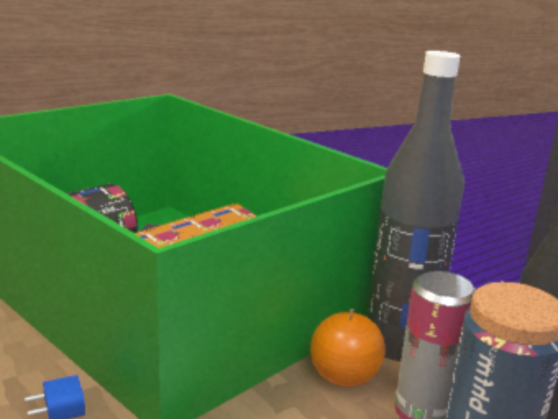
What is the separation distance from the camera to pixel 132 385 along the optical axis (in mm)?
565

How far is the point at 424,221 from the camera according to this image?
604mm

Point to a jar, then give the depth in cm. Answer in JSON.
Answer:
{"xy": [504, 382], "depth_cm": 47.2}

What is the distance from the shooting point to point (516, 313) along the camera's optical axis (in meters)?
0.475

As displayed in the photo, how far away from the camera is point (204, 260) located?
52.2 cm

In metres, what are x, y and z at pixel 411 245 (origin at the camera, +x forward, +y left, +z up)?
(0.615, -0.124, -0.035)

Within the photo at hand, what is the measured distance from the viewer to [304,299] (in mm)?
632

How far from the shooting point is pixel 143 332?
0.528m

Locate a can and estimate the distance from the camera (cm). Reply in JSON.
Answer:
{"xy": [430, 349], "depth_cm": 53.4}

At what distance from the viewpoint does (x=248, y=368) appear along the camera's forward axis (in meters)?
0.604

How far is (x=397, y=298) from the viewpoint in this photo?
0.639 m

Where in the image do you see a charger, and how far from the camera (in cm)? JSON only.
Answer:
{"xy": [61, 400], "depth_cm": 55.8}
